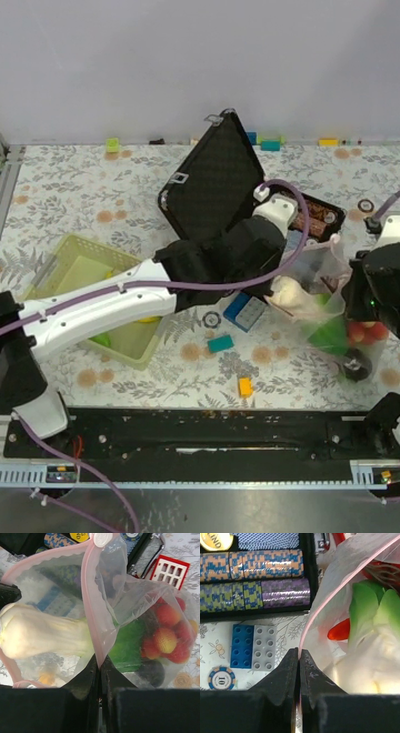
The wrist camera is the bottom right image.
**Tell me the distance from the viewpoint to the surface at <227, 572>. Roughly is fine.**
303 millimetres

**How far from the camera would you say the surface at <265, 632> is? Roughly is fine.**
314 millimetres

**Please report the distance between the lens and the surface at <312, 574>. Roughly is fine.**
321 millimetres

